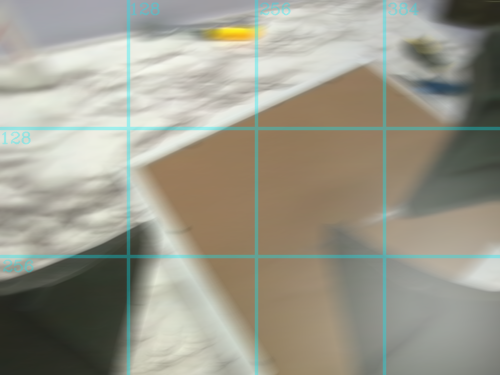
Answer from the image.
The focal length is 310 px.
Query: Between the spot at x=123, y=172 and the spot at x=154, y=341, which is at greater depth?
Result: It's the spot at x=123, y=172.
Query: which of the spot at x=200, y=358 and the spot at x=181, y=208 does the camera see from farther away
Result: The spot at x=181, y=208.
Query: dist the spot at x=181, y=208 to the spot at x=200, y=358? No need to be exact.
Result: My estimate is 15 centimeters.
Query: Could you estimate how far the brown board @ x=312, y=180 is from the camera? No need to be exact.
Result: It's 37 centimeters away.
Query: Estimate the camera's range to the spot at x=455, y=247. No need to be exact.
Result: 34 centimeters or so.
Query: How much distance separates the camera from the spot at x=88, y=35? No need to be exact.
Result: Close to 53 centimeters.
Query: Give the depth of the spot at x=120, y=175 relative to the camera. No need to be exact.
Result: The spot at x=120, y=175 sits about 38 centimeters away.
